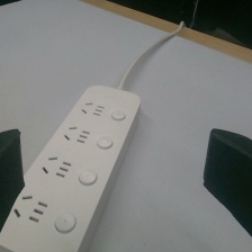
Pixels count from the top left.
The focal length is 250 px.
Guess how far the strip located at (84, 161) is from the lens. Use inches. 8.4 inches
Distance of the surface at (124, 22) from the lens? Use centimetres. 52.3 centimetres
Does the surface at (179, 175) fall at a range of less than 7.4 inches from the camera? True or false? False
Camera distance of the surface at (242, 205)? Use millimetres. 85 millimetres
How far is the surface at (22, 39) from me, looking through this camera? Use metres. 0.436 metres
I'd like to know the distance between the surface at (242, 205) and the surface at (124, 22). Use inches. 19.8 inches
